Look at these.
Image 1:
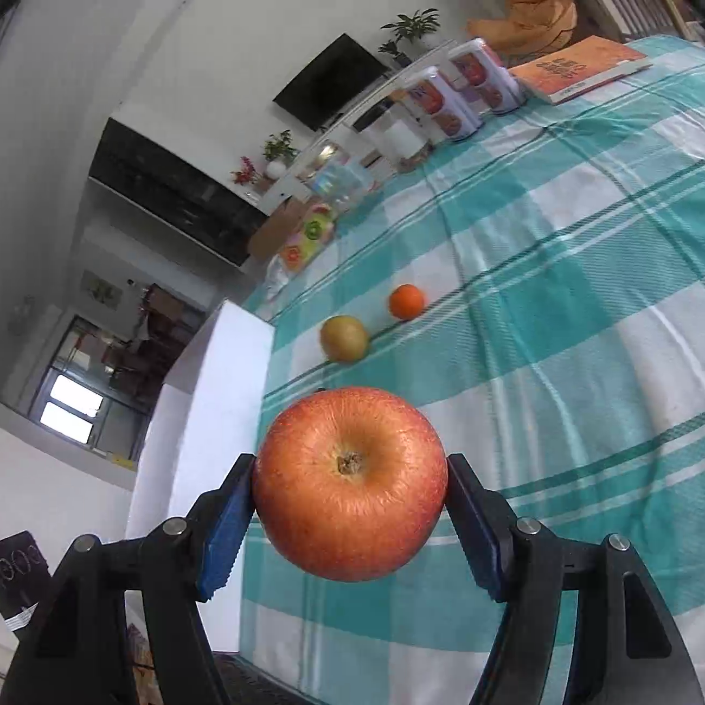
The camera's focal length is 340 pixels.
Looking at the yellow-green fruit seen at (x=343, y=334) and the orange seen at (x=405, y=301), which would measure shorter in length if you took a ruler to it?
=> orange
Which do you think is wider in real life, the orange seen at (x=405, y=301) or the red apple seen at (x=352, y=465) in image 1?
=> red apple
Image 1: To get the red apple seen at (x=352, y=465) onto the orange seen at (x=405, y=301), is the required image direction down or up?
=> up
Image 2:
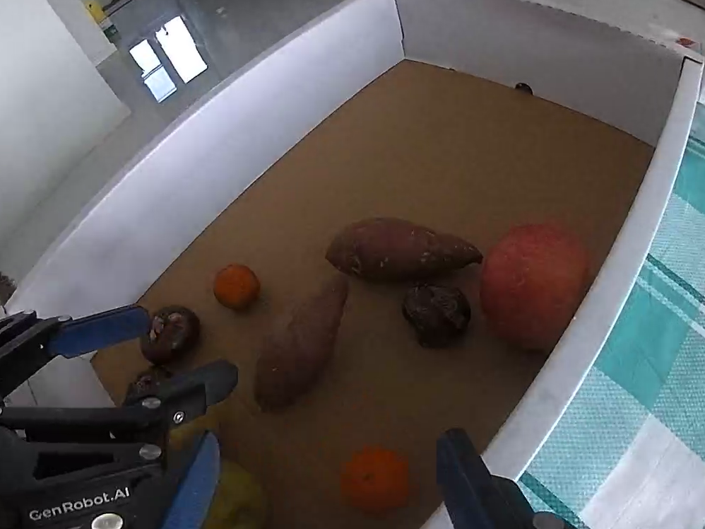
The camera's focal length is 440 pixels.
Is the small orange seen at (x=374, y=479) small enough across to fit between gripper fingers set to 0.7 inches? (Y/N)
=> N.
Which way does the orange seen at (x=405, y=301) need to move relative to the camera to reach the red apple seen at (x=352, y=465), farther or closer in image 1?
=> closer
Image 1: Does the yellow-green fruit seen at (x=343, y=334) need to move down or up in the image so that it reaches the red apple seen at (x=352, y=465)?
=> down
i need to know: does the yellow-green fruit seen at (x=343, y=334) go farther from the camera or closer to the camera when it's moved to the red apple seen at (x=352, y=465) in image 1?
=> closer
